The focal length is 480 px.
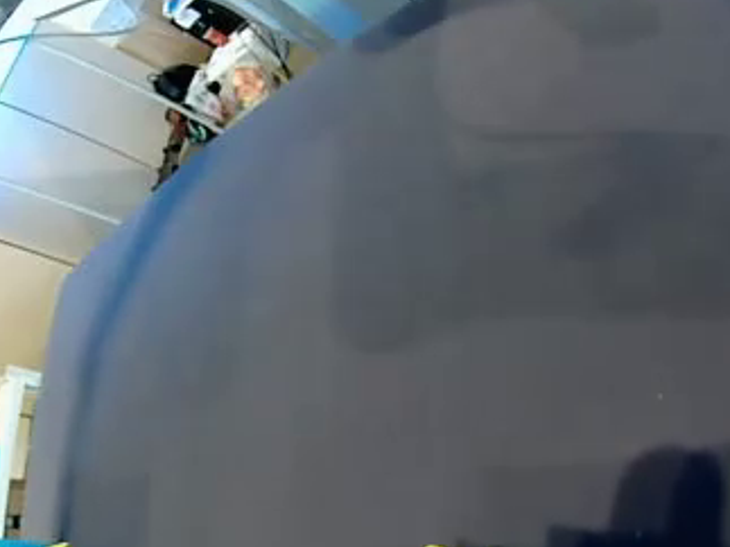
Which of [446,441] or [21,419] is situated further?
[21,419]

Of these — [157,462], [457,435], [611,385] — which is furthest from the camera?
[157,462]

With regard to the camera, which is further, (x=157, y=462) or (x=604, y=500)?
(x=157, y=462)

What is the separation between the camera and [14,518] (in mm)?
1289

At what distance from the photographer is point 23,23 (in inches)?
58.07

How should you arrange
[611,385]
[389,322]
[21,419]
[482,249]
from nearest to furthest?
1. [611,385]
2. [482,249]
3. [389,322]
4. [21,419]

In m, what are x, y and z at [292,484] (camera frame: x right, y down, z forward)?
(-0.055, 0.170, 0.357)

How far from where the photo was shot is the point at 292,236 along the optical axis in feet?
1.58

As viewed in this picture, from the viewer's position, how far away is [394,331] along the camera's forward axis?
1.171 feet

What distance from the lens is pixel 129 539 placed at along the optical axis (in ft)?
1.55

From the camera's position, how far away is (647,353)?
0.24 m

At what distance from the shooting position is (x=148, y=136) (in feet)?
8.87

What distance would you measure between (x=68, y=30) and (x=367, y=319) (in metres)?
3.22

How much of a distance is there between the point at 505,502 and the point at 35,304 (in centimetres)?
237.9

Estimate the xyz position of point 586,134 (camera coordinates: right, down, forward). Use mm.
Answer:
(163, -106, 312)

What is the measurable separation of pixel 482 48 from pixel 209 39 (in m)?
2.52

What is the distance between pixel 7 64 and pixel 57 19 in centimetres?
122.5

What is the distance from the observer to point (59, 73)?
2.26m

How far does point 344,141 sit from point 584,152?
25.1 cm

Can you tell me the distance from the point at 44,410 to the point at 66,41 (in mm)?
2624

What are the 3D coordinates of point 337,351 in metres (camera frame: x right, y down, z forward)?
(-0.022, 0.063, 0.385)

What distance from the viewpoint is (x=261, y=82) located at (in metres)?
2.24

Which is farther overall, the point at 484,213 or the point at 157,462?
the point at 157,462
